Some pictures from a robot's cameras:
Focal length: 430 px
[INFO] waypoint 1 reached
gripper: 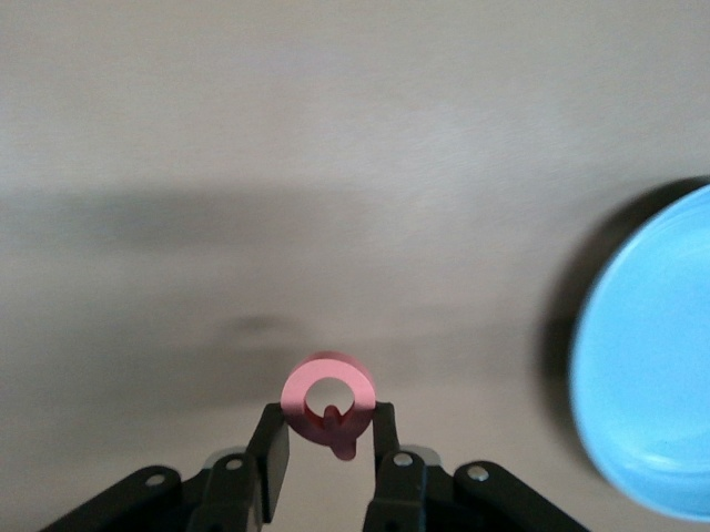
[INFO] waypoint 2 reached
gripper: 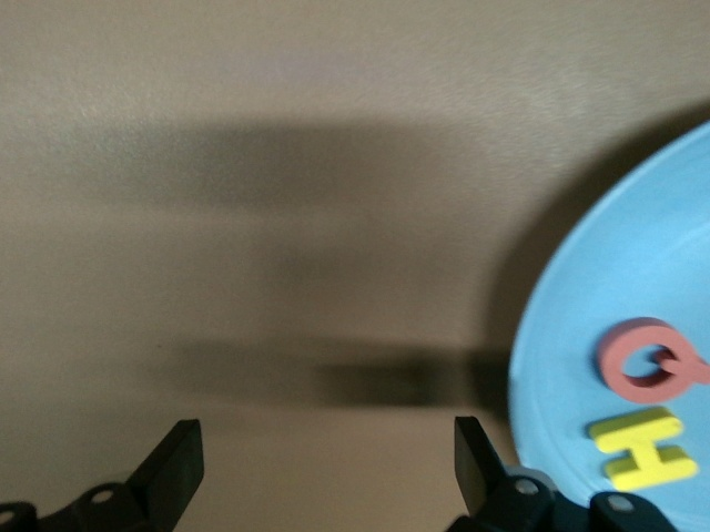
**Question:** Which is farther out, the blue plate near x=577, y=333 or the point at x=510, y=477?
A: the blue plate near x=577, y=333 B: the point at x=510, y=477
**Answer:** A

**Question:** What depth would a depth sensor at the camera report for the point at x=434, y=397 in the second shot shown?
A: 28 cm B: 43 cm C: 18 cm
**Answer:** C

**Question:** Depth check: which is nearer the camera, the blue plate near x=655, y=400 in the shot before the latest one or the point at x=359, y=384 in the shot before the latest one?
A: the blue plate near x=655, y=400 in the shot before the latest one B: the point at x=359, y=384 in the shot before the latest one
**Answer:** B

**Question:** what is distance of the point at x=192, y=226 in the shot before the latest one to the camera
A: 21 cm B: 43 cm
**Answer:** A

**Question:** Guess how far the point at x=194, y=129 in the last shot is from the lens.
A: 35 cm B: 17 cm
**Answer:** B

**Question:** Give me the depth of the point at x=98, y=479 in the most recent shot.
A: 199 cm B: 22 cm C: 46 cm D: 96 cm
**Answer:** B

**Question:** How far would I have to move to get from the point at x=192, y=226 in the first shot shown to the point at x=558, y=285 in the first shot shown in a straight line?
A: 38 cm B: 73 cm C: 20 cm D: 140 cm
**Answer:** C

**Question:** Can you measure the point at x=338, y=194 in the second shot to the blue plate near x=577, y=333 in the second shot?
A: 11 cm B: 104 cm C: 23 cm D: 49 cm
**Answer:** A

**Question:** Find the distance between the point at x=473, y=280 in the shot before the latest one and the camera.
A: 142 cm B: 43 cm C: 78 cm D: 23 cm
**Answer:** D

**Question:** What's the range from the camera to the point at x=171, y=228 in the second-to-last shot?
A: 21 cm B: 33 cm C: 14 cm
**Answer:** A

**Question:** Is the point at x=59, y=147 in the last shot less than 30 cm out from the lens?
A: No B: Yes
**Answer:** B

